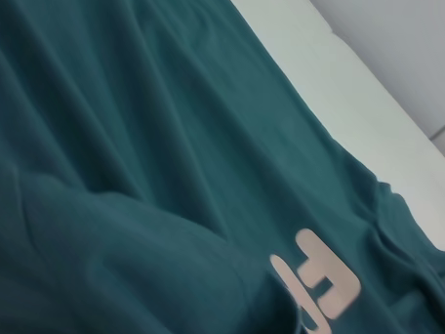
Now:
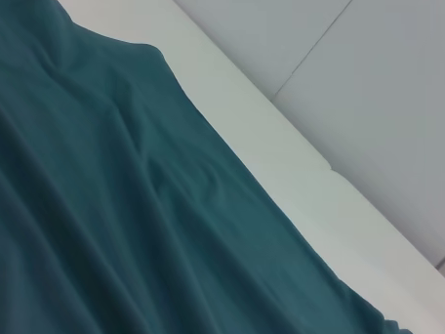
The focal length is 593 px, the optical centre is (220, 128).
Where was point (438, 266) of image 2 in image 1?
[433, 138]
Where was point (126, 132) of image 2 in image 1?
out of view
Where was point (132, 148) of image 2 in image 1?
out of view
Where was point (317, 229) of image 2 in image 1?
[313, 88]
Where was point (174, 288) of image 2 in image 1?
[154, 126]
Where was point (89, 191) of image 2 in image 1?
[60, 14]
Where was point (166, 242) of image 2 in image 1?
[148, 78]
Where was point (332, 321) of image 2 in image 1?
[322, 178]
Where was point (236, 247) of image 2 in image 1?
[226, 95]
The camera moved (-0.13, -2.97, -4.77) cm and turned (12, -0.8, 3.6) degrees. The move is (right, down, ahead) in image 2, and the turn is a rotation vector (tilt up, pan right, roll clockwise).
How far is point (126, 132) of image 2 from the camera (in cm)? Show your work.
Same point in image 1: out of view, so can't triangulate
Depth ≈ 49.6 cm
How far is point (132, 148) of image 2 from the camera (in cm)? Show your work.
Same point in image 1: out of view, so can't triangulate
Depth ≈ 47.4 cm
